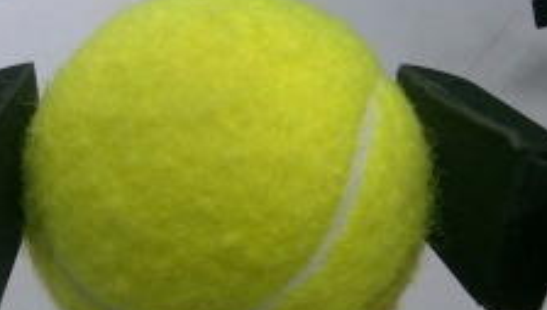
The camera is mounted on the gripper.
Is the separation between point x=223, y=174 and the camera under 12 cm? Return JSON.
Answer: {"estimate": true}
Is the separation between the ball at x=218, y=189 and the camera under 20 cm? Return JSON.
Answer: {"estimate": true}
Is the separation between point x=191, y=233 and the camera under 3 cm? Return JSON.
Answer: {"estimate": false}
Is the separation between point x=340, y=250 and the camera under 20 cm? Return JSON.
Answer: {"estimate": true}
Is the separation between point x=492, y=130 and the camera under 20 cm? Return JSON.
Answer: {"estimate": true}
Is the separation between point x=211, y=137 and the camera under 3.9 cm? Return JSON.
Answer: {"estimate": false}
